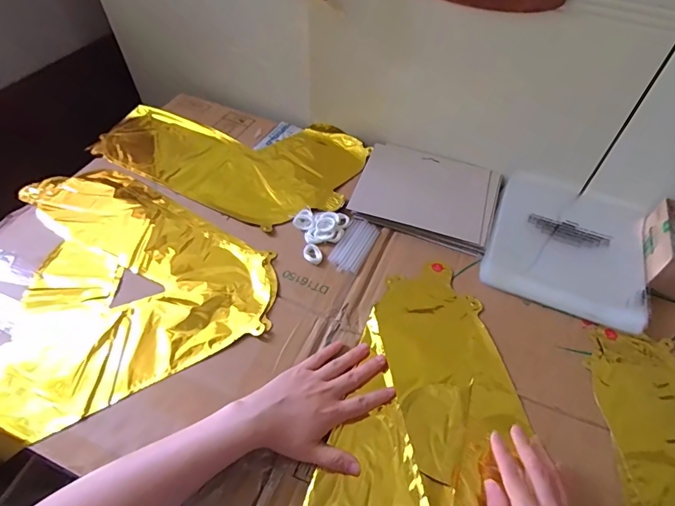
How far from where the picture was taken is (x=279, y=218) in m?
0.613

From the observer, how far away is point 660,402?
17.71 inches

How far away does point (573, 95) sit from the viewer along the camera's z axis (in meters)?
0.612

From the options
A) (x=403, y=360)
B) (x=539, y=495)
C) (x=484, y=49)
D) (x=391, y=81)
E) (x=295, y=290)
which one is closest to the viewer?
(x=539, y=495)

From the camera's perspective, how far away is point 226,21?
1.137 meters

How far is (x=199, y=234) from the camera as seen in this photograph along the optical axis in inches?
23.35

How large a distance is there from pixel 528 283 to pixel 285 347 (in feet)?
1.109

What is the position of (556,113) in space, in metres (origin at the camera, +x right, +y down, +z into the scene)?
(0.340, -0.216, 0.629)

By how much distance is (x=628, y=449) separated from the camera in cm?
42.7

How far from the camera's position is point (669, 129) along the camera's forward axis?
553mm

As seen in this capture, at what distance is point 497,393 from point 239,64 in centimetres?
115.1

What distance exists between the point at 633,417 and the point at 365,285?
13.22 inches

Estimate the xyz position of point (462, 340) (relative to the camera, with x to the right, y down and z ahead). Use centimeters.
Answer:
(15.1, 10.5, 49.9)

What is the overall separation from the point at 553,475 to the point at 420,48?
58.2 centimetres

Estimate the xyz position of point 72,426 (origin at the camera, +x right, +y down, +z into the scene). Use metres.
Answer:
(-0.269, 0.177, 0.450)

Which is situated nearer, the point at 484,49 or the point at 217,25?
the point at 484,49

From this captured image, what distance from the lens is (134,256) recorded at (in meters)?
0.566

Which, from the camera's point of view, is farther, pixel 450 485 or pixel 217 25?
pixel 217 25

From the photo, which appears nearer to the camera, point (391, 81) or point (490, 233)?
point (490, 233)

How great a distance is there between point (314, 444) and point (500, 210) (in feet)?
1.369

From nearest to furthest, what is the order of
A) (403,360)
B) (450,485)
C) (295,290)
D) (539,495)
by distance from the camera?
(539,495), (450,485), (403,360), (295,290)

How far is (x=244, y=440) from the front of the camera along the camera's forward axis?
397mm

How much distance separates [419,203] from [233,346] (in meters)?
0.348
